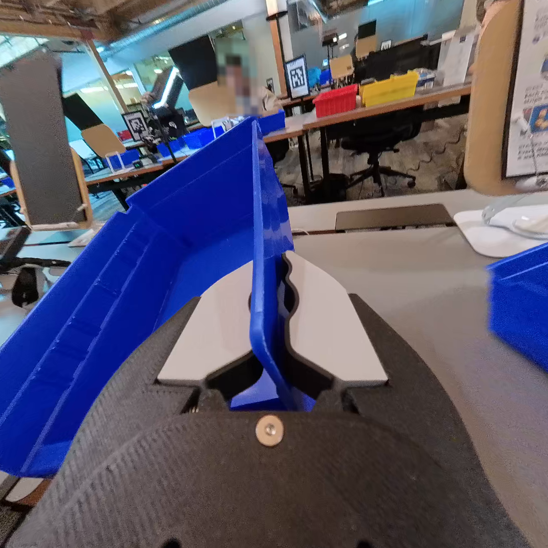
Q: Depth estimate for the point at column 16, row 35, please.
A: I'd say 4.399 m.
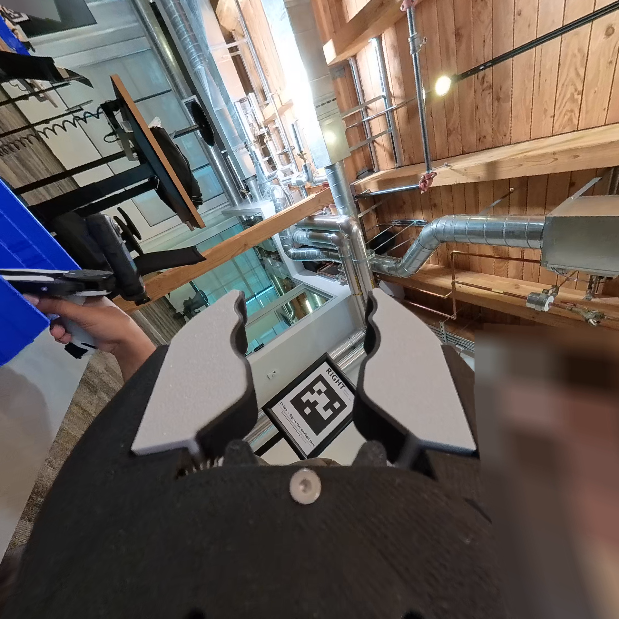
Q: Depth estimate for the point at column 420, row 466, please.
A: I'd say 0.062 m.
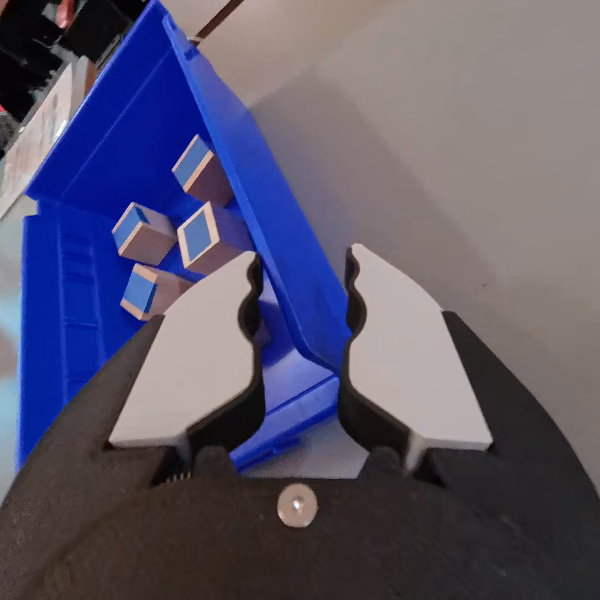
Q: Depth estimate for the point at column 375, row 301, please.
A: I'd say 0.099 m.
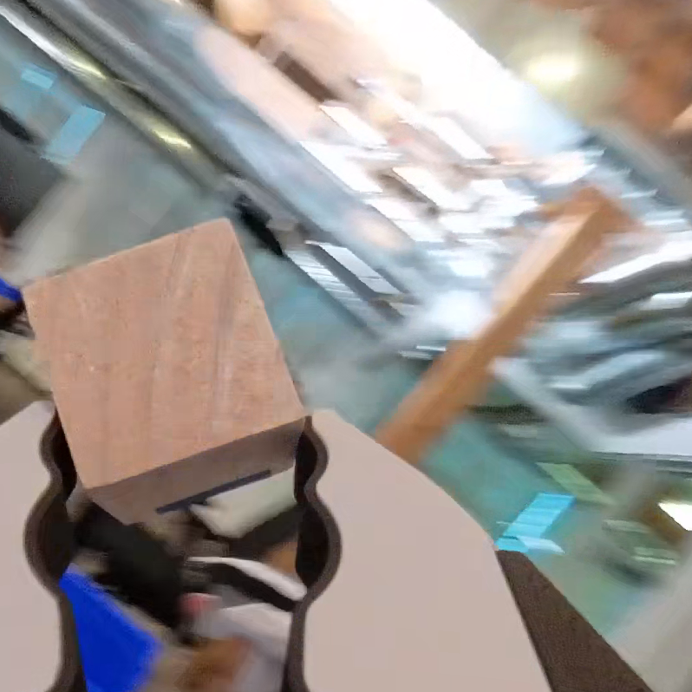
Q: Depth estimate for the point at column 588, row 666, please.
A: I'd say 0.079 m.
